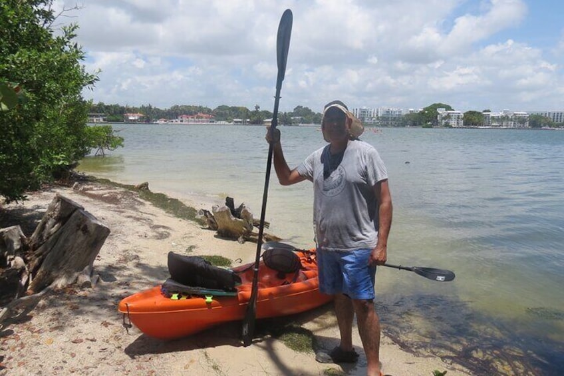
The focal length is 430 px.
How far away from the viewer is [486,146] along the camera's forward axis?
158ft

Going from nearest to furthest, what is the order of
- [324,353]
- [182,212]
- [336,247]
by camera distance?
[336,247] < [324,353] < [182,212]

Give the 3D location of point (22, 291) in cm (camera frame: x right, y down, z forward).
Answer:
(-257, 103, 423)

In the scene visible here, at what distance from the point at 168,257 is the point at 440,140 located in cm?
6748

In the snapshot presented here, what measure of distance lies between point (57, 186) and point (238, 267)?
359 inches

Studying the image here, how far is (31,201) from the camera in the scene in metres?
8.58

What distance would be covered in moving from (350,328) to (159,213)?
22.6 ft

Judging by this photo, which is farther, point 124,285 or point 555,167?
point 555,167

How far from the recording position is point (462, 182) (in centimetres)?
1877

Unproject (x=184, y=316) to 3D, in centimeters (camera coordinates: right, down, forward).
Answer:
(-85, 113, 376)

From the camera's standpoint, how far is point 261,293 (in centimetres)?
426

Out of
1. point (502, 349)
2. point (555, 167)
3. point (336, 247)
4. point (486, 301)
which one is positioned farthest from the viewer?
point (555, 167)

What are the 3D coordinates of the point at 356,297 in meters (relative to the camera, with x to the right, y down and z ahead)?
(0.57, 0.84, 3.27)

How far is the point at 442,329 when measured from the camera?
525 cm

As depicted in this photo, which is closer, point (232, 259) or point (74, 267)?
point (74, 267)

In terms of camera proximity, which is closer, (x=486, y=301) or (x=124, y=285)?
(x=124, y=285)

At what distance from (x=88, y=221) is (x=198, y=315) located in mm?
1675

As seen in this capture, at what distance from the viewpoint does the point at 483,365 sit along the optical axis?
14.6 ft

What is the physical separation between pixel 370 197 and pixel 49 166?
15.7ft

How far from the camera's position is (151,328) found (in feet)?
12.1

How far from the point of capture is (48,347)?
11.6 feet

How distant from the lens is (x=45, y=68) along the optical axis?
5.09 m

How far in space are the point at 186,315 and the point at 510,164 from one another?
28704mm
